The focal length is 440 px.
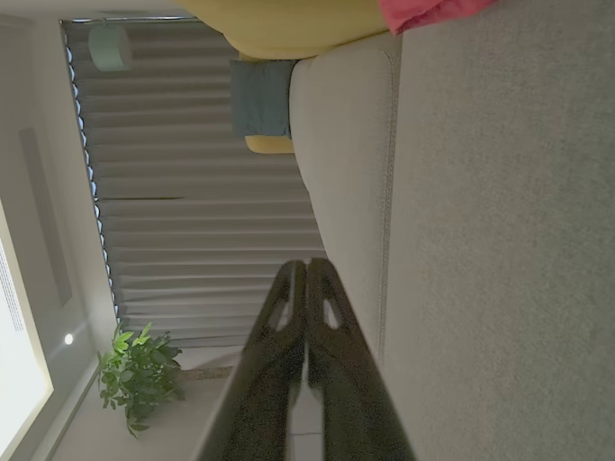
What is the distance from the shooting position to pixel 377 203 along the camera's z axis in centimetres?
65.9

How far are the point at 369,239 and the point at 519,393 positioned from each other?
49.7 cm

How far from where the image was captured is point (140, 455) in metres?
3.18

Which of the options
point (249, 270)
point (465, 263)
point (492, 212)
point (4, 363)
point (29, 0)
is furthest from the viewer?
point (249, 270)

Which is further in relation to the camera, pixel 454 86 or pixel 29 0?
pixel 29 0

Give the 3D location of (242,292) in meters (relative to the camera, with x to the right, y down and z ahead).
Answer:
(-0.629, 0.601, 4.300)

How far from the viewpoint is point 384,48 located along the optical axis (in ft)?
2.07

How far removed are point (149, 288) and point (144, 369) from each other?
2.974 ft

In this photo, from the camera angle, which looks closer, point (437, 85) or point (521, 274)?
point (521, 274)

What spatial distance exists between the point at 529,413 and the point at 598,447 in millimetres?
39

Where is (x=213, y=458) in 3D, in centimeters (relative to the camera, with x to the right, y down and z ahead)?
(-1.2, 3.0, 5.8)

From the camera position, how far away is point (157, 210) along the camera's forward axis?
3974 mm

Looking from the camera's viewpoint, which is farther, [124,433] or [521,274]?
[124,433]

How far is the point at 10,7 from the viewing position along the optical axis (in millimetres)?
2642

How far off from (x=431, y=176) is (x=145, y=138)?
3.83m

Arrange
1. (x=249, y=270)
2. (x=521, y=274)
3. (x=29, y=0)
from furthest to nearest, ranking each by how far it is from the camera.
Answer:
(x=249, y=270), (x=29, y=0), (x=521, y=274)

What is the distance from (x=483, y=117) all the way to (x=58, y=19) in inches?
159.62

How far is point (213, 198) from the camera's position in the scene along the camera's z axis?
156.24 inches

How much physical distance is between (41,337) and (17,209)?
1.09m

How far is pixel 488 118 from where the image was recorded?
0.720 ft

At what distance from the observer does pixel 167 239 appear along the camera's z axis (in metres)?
4.07

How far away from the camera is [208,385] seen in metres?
3.85

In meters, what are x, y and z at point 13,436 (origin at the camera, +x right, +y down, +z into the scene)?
(-2.122, 1.485, 3.100)
